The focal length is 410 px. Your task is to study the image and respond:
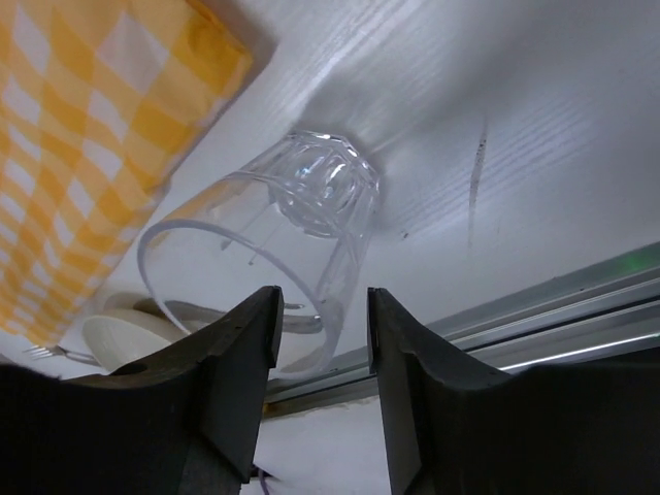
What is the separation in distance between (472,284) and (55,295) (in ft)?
1.342

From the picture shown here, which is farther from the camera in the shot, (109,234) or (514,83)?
(109,234)

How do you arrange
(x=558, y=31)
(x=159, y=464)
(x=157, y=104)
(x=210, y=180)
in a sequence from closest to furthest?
1. (x=159, y=464)
2. (x=558, y=31)
3. (x=157, y=104)
4. (x=210, y=180)

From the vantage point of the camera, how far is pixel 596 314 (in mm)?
203

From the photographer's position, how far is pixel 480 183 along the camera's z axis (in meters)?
0.180

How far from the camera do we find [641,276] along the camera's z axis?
0.590ft

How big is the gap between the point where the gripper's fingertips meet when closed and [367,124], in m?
0.082

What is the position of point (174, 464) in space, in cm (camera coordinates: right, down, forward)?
(-2.6, 3.5, 6.4)

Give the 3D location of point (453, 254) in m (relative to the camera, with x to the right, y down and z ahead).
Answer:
(0.059, 0.005, 0.211)

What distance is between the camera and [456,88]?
0.520ft

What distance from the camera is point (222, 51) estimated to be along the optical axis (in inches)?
6.53

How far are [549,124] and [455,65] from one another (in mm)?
43

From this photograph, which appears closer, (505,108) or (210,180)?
(505,108)

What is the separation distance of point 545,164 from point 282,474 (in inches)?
21.11

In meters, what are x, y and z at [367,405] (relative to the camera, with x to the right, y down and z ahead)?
(0.023, 0.133, 0.333)

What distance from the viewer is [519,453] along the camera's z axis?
1.41 inches

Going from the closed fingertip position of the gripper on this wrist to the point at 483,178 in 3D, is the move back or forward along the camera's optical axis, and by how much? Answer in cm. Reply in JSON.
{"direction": "forward", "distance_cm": 3.0}

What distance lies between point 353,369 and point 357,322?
62 mm

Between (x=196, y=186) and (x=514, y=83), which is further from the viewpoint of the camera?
(x=196, y=186)

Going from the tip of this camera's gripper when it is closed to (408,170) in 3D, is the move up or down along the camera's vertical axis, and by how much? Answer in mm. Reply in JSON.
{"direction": "up", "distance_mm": 54}

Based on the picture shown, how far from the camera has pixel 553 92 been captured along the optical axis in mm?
147

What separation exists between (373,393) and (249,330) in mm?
238

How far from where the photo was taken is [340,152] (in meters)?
0.191

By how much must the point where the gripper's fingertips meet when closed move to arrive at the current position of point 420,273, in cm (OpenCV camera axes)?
(5.1, -0.3, 7.9)

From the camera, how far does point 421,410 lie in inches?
2.43

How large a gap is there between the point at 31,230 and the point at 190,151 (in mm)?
232

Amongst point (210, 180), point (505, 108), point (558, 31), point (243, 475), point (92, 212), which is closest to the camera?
point (243, 475)
